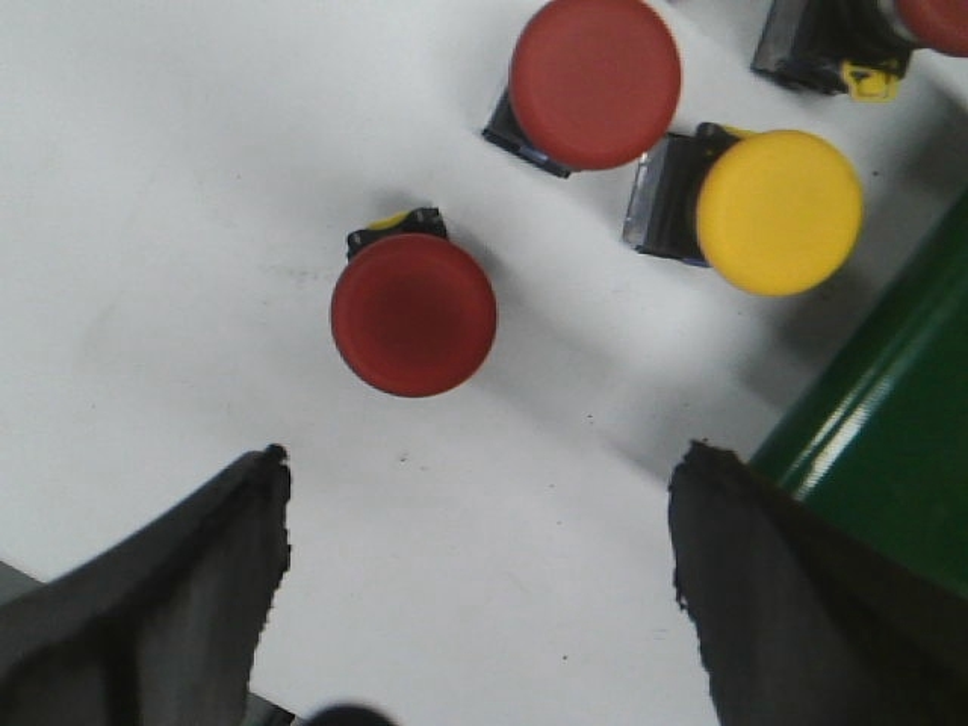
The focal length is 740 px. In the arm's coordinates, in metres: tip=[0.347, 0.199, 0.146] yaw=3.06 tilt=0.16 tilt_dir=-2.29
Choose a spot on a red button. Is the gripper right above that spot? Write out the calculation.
Red button: at (415, 306)
Spot straight below the gripper: (438, 335)
Offset right in the image ≈ -0.010 m
Offset up in the image ≈ 0.025 m
Image right, in the arm's axes = (cos(yaw), sin(yaw)) = (cos(3.06), sin(3.06)) = (-0.997, 0.082)
Image up, in the arm's axes = (-sin(yaw), cos(yaw)) = (-0.082, -0.997)
Move = offset right * image right + offset up * image up = -0.010 * (-0.997, 0.082) + 0.025 * (-0.082, -0.997) = (0.008, -0.026) m
New position = tip + move = (0.347, 0.199) + (0.008, -0.026) = (0.355, 0.173) m
Distance to move = sqrt(0.008^2 + (-0.026)^2) = 0.027 m
Lined up (within 0.02 m)? 0.027 >= 0.02, so no
